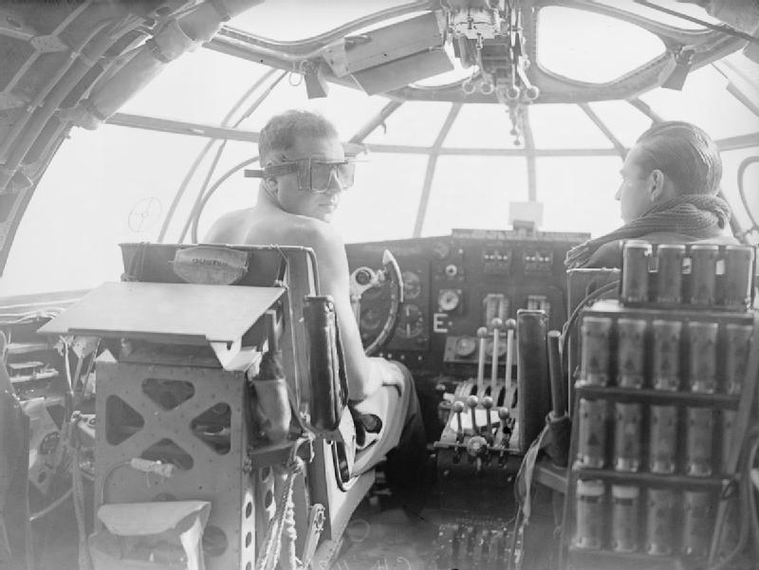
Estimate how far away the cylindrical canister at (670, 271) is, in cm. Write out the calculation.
Edge pixels: (671, 244), (669, 305)
Physical size: about 11.6 cm
Apparent size = sqrt((671 - 669)^2 + (305 - 244)^2) = 61 px
Focal length: about 710 px
Distance = focal length * physical size / apparent size = 710 * 11.6 / 61 = 135.0 cm
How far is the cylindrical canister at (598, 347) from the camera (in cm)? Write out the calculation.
Edge pixels: (597, 317), (594, 385)
Physical size: about 13.3 cm
Apparent size = sqrt((597 - 594)^2 + (385 - 317)^2) = 68 px
Distance = focal length * physical size / apparent size = 710 * 13.3 / 68 = 138.9 cm
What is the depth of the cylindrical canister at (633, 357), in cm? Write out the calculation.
Edge pixels: (632, 318), (629, 388)
Physical size: about 13.3 cm
Apparent size = sqrt((632 - 629)^2 + (388 - 318)^2) = 70 px
Distance = focal length * physical size / apparent size = 710 * 13.3 / 70 = 134.9 cm
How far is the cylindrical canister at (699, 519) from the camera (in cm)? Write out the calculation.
Edge pixels: (699, 491), (697, 556)
Physical size: about 12.6 cm
Apparent size = sqrt((699 - 697)^2 + (556 - 491)^2) = 65 px
Distance = focal length * physical size / apparent size = 710 * 12.6 / 65 = 137.6 cm
